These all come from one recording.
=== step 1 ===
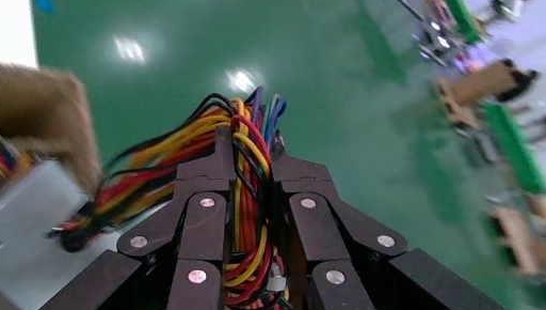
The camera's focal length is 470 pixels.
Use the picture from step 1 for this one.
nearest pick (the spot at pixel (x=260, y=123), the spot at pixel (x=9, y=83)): The spot at pixel (x=260, y=123).
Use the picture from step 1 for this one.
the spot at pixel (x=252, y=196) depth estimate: 14 cm.
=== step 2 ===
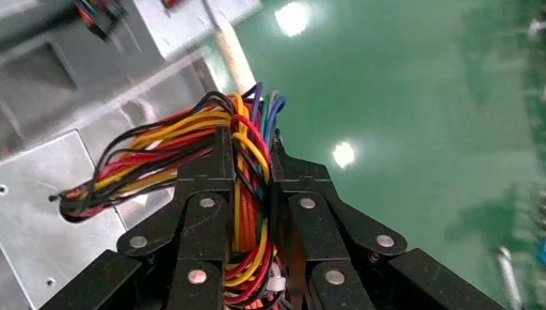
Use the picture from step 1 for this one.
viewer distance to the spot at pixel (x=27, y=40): 70 cm.
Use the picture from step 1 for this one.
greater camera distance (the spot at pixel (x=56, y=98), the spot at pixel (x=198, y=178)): The spot at pixel (x=56, y=98).
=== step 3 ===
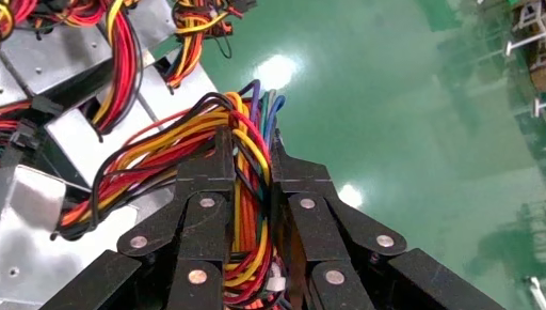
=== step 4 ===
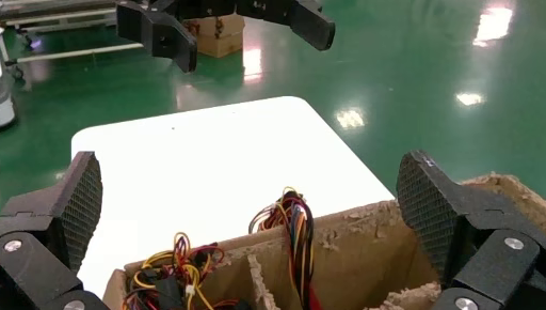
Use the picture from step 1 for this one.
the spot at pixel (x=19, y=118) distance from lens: 48 cm.
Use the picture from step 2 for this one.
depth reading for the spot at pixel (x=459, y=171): 318 cm.
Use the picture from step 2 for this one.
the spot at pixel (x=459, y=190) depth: 316 cm.
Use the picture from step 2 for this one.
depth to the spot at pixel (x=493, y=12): 379 cm.
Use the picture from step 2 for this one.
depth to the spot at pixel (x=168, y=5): 41 cm.
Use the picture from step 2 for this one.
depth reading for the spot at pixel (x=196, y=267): 9 cm.
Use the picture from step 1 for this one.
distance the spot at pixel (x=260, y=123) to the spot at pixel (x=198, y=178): 4 cm.
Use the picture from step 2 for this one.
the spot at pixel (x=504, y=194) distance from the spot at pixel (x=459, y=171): 70 cm.
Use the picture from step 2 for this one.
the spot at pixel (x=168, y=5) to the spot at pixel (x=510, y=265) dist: 381 cm.
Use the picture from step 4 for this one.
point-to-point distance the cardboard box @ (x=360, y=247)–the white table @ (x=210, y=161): 50 cm.
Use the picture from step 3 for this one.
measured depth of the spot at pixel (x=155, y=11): 37 cm.
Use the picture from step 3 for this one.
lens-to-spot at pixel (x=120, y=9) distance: 31 cm.
